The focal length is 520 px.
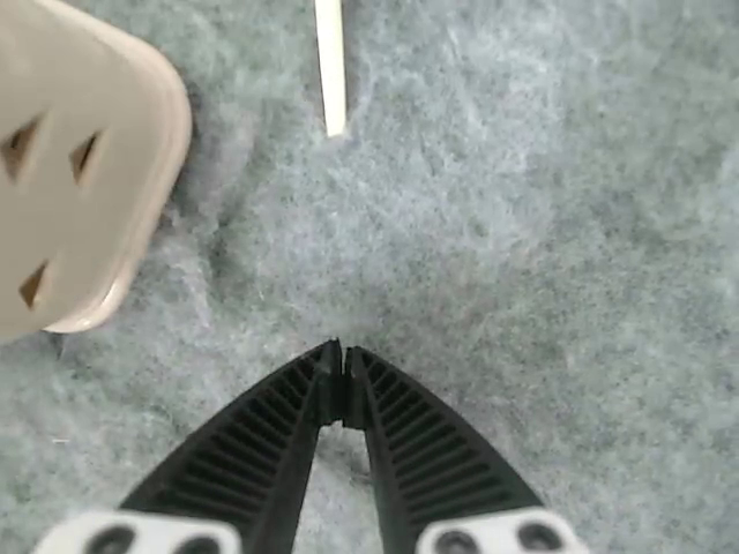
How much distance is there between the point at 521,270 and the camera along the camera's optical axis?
123mm

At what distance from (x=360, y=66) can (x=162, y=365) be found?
0.087 metres

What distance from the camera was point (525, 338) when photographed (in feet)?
0.408

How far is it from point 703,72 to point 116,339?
0.152m

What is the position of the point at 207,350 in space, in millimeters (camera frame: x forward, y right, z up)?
(129, -43, -18)

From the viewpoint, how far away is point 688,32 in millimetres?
116

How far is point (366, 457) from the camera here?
129 mm

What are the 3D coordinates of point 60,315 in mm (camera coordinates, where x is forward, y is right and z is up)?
(113, -69, -8)

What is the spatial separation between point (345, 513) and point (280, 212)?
0.076 meters

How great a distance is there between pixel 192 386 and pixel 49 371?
0.122 feet

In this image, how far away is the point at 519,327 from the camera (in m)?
0.124

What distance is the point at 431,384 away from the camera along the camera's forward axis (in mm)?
127

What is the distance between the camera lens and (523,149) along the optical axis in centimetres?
12.0

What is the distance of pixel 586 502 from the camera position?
0.127 meters

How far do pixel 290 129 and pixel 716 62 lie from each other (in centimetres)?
9.7

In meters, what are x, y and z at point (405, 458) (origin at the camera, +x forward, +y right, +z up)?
(0.091, 0.004, -0.032)

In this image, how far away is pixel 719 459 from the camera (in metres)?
0.124

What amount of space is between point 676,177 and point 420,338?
6.9cm
